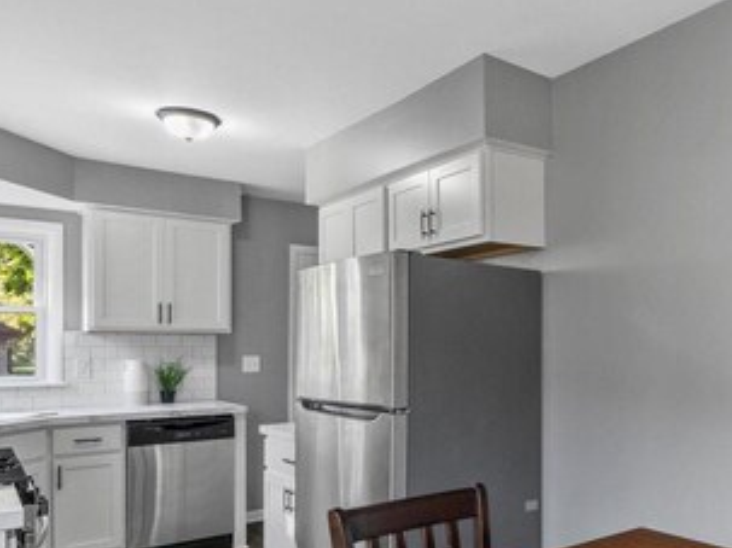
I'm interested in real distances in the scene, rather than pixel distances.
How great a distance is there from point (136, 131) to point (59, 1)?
4.57ft

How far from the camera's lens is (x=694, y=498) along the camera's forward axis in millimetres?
2104

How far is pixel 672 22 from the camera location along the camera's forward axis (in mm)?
2357

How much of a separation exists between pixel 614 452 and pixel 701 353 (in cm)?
56

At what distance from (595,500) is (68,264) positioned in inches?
145

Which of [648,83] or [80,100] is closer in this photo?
[648,83]

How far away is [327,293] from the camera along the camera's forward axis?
9.98 feet

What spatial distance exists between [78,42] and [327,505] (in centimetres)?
201

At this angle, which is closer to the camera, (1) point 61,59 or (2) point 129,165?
(1) point 61,59

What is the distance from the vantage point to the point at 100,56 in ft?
10.3

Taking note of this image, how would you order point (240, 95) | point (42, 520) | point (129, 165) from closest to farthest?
point (42, 520) → point (240, 95) → point (129, 165)

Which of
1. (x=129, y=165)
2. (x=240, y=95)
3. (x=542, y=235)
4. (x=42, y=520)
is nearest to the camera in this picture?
(x=42, y=520)

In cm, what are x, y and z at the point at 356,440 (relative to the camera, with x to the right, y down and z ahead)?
(-2, 65, 270)

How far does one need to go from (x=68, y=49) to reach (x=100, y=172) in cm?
171

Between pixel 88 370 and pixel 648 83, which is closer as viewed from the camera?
pixel 648 83

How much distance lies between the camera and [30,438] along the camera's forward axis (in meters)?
3.96

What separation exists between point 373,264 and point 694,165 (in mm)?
1221

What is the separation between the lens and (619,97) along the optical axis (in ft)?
8.46

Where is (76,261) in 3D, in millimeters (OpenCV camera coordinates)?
(-1738, -38, 4903)

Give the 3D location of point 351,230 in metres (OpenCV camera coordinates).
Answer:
(-0.04, -0.21, 3.78)

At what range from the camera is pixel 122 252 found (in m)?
4.77

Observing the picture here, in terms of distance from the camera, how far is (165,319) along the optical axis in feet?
15.9

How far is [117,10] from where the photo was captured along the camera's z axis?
8.91 feet
